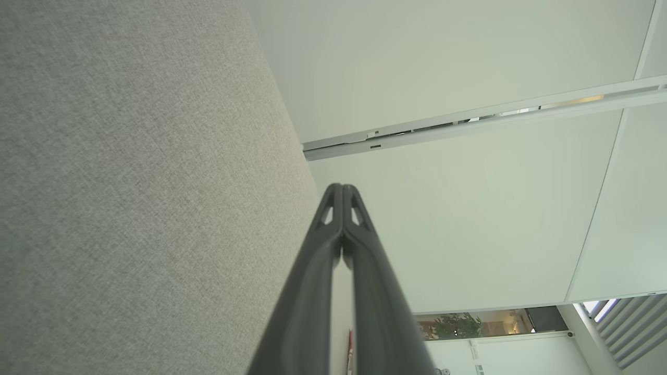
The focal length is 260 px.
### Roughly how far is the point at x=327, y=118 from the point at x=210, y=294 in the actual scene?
684 millimeters

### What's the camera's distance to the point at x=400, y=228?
1027 millimeters

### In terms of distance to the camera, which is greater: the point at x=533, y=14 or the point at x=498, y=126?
the point at x=498, y=126

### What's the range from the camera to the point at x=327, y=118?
822 millimeters

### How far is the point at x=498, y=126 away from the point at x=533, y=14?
296 millimeters

